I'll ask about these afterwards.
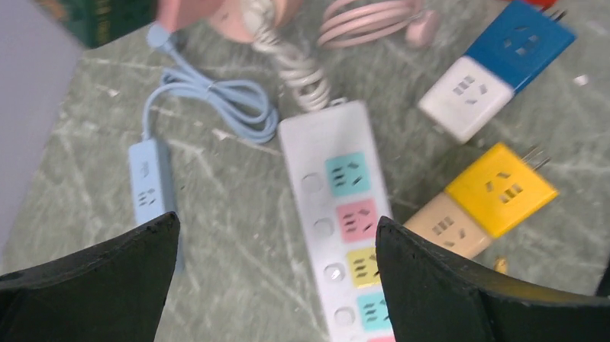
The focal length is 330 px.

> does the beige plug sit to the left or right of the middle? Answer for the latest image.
right
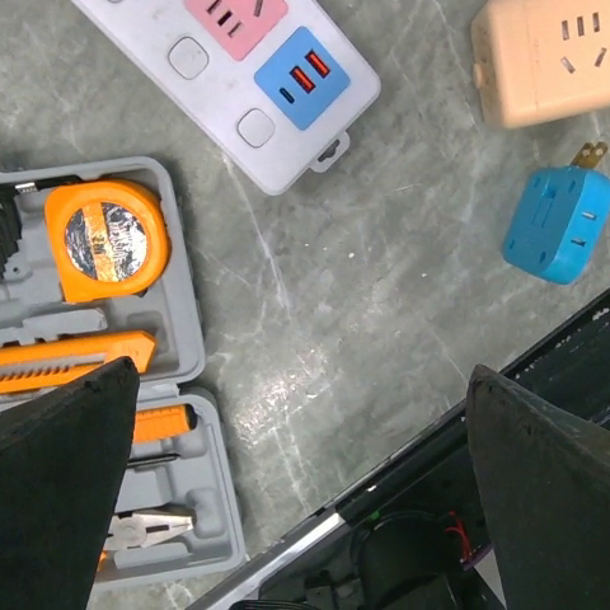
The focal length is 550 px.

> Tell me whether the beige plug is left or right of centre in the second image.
right
